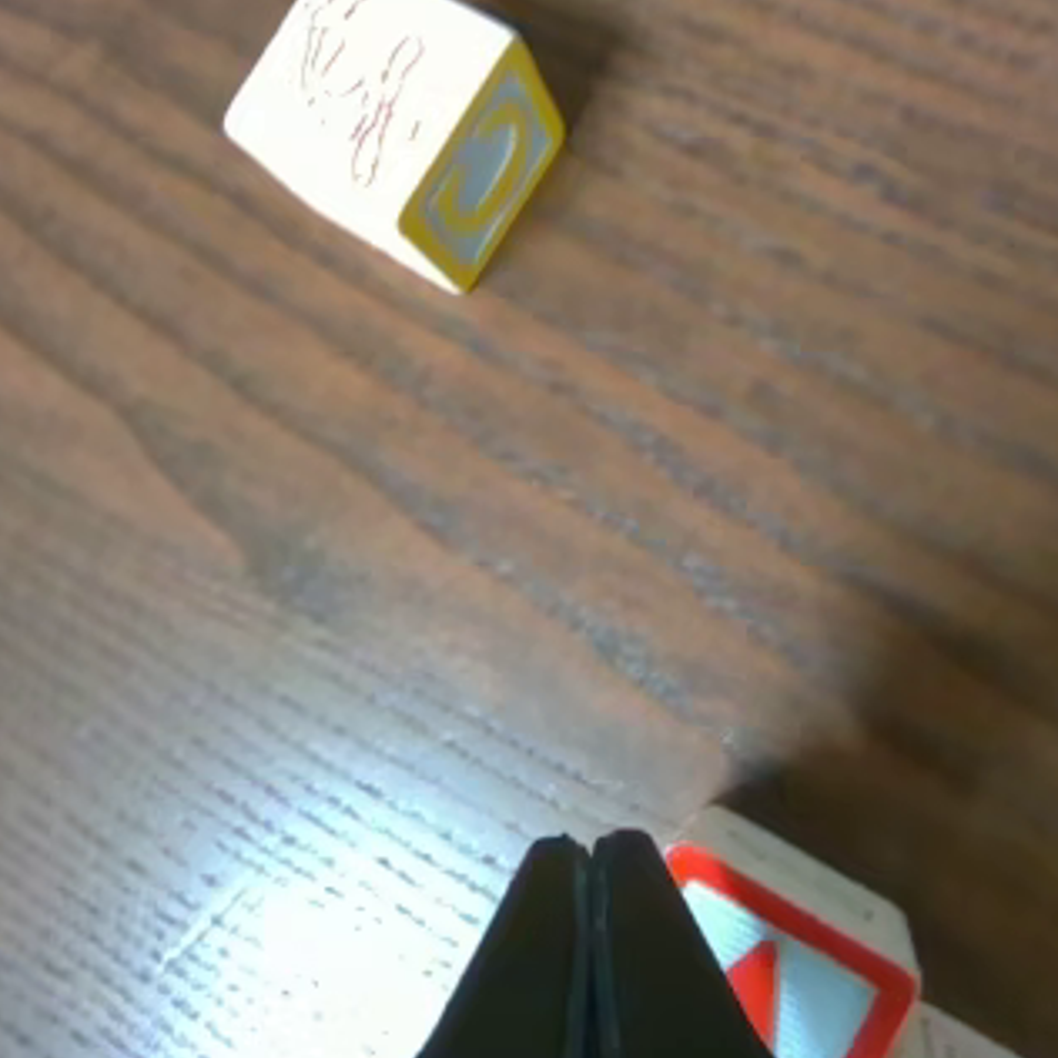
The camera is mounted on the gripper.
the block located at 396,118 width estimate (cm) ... 4.0
